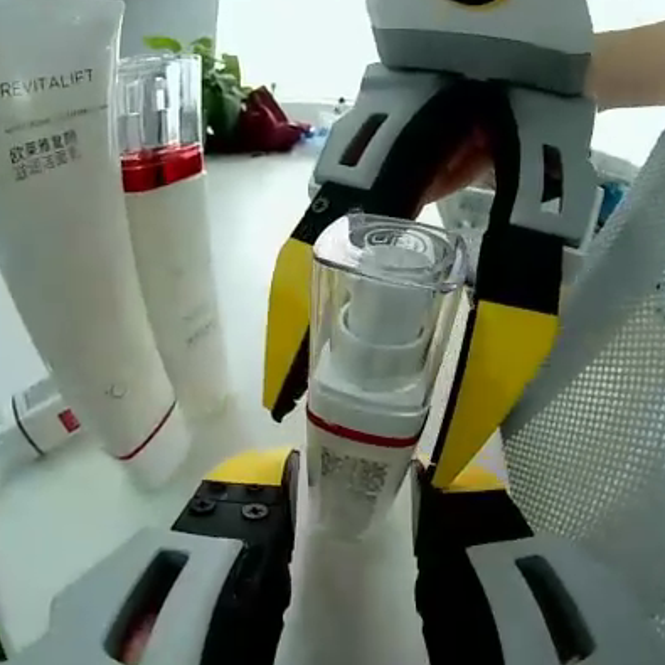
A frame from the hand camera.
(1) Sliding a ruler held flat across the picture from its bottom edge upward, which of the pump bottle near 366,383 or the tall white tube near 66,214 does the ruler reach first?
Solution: The pump bottle.
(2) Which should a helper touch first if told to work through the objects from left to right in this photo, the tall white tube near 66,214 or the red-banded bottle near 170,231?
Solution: The tall white tube.
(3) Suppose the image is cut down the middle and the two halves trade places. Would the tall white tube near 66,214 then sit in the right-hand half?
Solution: Yes.
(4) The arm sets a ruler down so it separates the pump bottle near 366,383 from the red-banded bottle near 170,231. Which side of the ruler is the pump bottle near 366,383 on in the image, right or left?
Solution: Right.
